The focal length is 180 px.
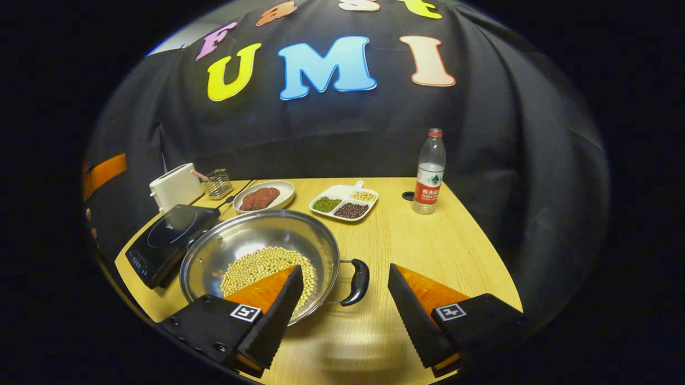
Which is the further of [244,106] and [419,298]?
[244,106]

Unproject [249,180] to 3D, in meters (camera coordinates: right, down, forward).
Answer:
(-0.426, -0.061, 0.729)

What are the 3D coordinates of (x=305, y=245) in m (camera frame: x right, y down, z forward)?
(-0.067, 0.109, 0.304)

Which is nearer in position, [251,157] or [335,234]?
[335,234]

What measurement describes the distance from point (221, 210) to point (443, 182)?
831mm

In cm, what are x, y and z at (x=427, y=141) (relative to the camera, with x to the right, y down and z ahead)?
(19.7, -13.5, 36.4)

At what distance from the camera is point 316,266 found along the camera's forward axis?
26.4cm

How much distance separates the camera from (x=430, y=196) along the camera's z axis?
15.42 inches

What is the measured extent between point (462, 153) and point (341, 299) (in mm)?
682

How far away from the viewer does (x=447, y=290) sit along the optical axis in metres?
0.083

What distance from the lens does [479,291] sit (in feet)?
0.589

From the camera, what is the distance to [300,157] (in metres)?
0.677

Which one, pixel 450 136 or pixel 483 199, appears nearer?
pixel 450 136

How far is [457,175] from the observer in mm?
605

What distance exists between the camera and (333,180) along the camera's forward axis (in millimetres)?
664

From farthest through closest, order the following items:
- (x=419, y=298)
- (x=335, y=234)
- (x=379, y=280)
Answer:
1. (x=335, y=234)
2. (x=379, y=280)
3. (x=419, y=298)

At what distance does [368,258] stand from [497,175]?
28.13 inches

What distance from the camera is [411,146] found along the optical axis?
59.3 centimetres

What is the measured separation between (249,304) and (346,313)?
0.612 feet

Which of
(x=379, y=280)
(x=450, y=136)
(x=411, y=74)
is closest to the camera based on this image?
(x=379, y=280)

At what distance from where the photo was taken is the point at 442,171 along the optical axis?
0.366 m

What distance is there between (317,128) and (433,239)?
0.558 meters

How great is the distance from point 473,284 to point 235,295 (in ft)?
1.079
